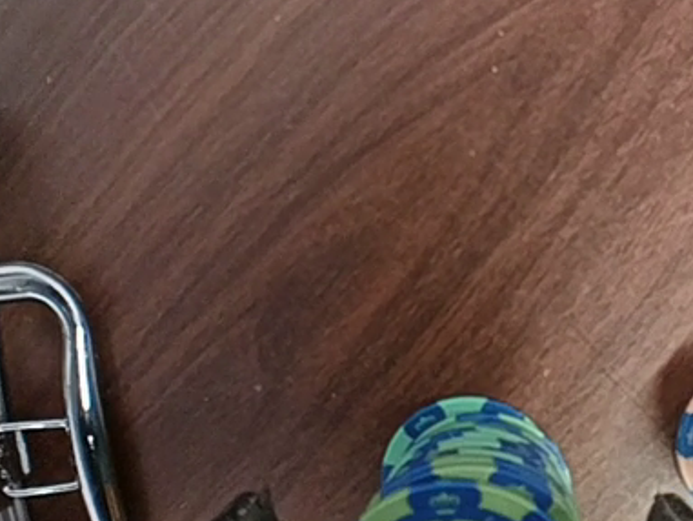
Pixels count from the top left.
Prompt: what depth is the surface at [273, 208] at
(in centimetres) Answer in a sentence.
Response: Seen from the camera, the surface at [273, 208] lies at a depth of 14.6 cm.

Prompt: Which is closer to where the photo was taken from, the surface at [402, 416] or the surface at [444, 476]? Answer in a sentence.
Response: Between the surface at [402, 416] and the surface at [444, 476], the lens is nearest to the surface at [444, 476].

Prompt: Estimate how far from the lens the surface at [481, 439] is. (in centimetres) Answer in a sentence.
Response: As far as I can tell, the surface at [481, 439] is 10.8 cm from the camera.

